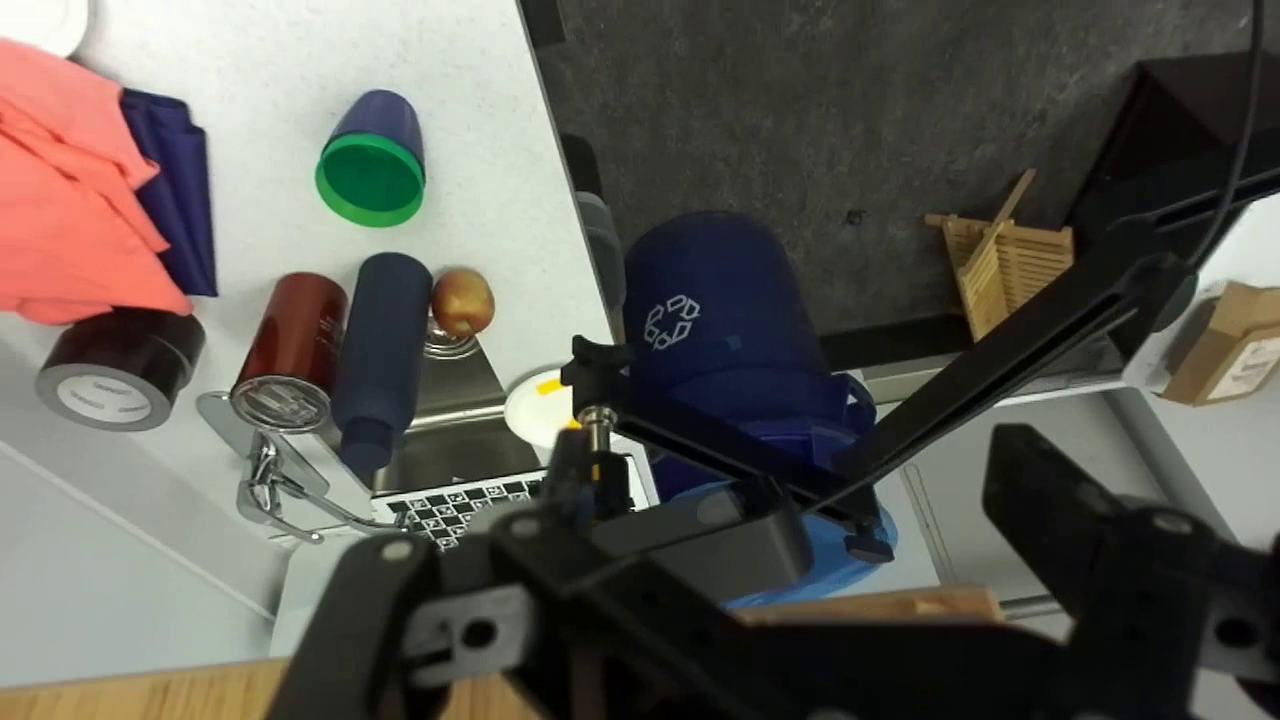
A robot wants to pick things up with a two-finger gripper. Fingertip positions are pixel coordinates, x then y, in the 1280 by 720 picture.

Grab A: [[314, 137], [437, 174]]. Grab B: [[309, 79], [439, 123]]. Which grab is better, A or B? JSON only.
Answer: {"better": "A", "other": "slips"}

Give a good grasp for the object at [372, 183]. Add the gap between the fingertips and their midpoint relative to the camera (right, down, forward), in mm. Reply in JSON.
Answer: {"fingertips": [[313, 141], [436, 183]], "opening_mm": 90, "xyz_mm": [-201, -150, 554]}

